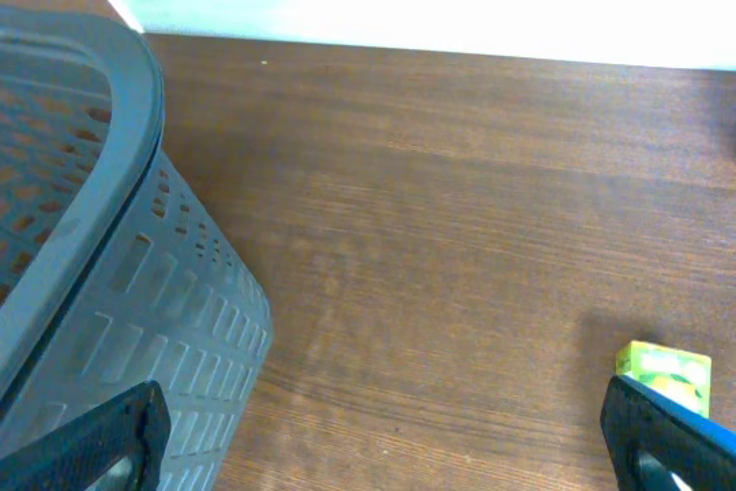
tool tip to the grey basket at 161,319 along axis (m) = 0.109
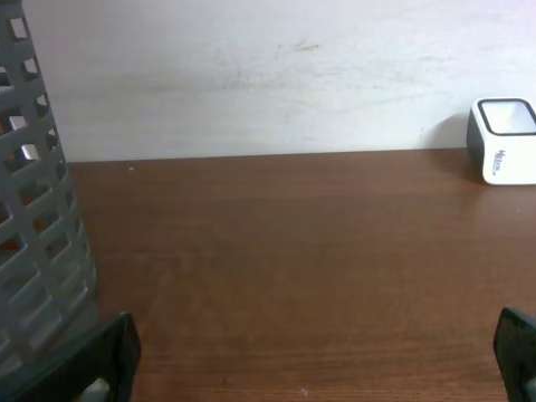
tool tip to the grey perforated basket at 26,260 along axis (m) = 0.121
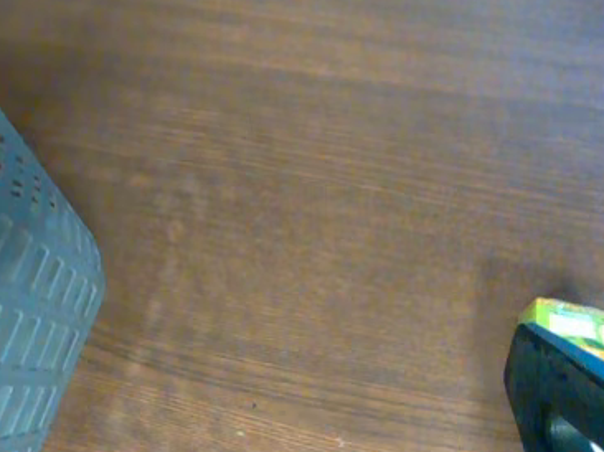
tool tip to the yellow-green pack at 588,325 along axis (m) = 0.177
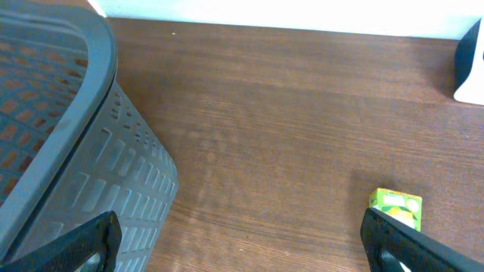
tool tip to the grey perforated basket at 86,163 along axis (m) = 0.076
